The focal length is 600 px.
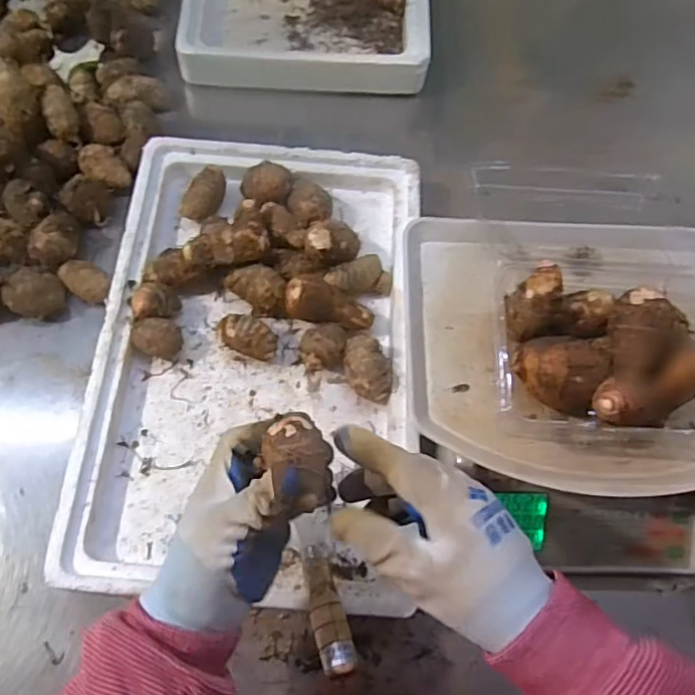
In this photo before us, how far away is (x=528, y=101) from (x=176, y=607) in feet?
2.406

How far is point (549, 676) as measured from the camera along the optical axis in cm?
31.0

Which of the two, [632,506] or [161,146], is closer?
[632,506]

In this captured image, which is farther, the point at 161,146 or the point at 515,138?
the point at 515,138

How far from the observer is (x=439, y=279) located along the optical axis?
524 millimetres

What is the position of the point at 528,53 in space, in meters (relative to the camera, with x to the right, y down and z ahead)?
(0.237, -0.386, 0.828)

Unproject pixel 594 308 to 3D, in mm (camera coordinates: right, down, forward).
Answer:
(181, -27, 459)

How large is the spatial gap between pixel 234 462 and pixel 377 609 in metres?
0.189

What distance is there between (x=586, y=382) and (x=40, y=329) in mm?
513

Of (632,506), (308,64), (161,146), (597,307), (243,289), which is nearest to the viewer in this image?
(597,307)

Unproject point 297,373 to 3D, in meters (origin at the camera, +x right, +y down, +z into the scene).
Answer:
(-0.050, 0.026, 0.580)

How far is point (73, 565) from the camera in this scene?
1.508 ft

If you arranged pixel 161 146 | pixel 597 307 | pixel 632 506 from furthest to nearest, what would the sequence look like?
pixel 161 146 → pixel 632 506 → pixel 597 307

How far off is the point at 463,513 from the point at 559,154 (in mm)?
577

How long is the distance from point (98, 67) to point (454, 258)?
20.16 inches

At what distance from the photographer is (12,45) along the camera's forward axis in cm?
72.4

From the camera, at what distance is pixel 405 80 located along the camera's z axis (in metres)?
0.763

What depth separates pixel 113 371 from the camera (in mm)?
538

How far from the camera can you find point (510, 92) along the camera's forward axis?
802mm

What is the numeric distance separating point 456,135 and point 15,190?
0.515 metres

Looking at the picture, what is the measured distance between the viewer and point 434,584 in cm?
32.4

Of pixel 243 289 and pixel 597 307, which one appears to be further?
pixel 243 289

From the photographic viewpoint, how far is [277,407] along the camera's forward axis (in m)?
0.563
